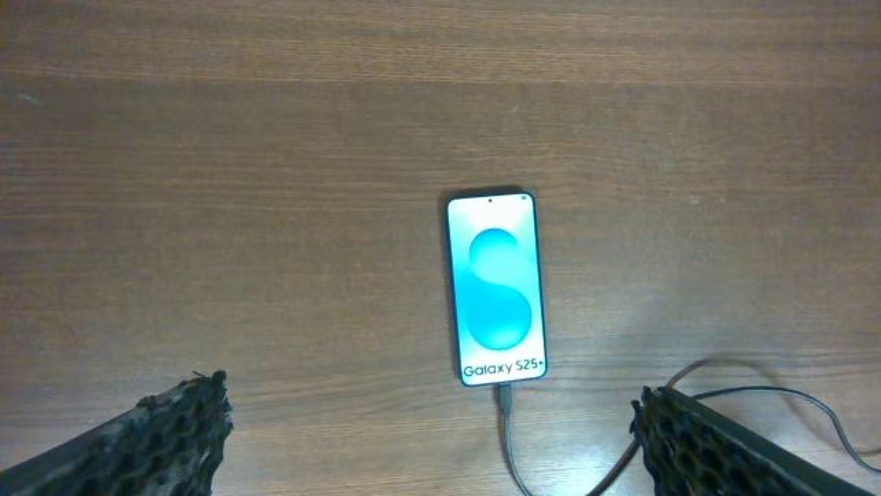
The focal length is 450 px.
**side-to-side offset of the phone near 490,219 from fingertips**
Close to 4.1 cm to the right.

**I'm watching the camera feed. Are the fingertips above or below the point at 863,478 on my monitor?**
The fingertips appear above the point at 863,478 in the image.

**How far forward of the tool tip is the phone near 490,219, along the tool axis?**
27.5 cm or so.

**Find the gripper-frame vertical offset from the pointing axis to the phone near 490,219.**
Move the gripper 7.0 cm down.

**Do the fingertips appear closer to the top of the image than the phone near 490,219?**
No.

